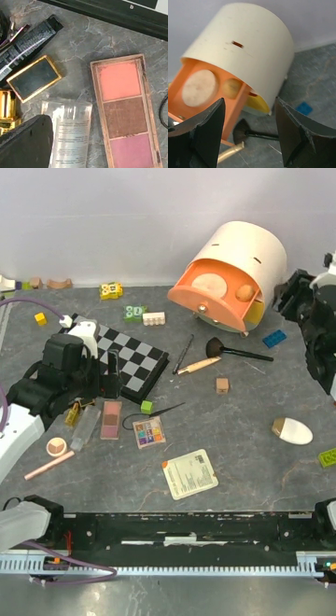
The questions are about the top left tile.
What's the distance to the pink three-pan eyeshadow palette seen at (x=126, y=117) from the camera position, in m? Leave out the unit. 0.306
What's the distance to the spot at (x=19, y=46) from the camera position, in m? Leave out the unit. 0.296
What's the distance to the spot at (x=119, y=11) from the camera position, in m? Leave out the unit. 0.271
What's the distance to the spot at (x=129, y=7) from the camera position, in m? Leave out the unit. 0.270
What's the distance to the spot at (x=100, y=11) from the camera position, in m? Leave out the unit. 0.273
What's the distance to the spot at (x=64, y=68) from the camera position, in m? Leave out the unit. 0.313
